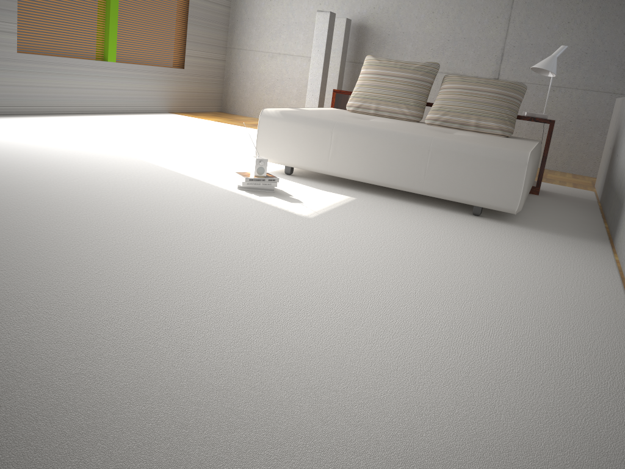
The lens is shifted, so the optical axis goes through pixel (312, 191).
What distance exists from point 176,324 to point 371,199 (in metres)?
2.44

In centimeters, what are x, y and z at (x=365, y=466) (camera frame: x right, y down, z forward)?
(12, 63, 123)

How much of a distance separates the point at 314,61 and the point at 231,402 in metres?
6.50

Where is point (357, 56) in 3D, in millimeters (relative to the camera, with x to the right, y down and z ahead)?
(680, -2044, 8182)

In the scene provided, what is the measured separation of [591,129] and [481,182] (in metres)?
4.08

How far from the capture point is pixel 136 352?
5.17 ft

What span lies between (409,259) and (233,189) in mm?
1495

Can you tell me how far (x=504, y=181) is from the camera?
3.72 meters

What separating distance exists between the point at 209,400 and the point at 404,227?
215cm

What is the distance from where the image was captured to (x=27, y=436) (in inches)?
46.9

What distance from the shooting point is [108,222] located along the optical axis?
8.88 feet

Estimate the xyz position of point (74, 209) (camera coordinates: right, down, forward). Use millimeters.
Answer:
(-1256, 94, 2851)

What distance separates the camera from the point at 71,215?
2743 millimetres

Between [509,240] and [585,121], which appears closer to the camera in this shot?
[509,240]

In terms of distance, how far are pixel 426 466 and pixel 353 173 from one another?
3029 millimetres

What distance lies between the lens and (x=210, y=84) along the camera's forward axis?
894cm

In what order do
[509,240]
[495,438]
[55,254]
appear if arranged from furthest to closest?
[509,240]
[55,254]
[495,438]

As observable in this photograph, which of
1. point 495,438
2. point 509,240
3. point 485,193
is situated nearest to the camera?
point 495,438

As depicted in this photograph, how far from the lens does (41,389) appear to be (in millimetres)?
1354

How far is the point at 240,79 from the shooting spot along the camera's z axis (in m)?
9.10

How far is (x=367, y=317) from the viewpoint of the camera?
2.01 m

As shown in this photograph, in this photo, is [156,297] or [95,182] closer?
[156,297]

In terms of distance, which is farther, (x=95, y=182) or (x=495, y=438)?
(x=95, y=182)
